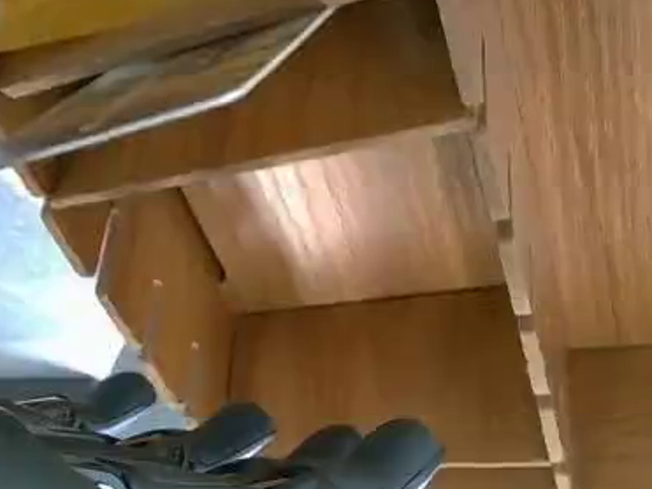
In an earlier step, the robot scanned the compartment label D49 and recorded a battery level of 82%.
In terms of distance from the camera, does the surface at (461,459) exceed the surface at (132,65)? True or false?
Answer:
true
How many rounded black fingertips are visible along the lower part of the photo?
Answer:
Four fingertips.
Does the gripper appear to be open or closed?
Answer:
The gripper appears to be open, with its fingers extended.
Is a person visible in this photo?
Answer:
No, none is visible.
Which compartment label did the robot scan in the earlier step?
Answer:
The robot scanned the compartment label D49.
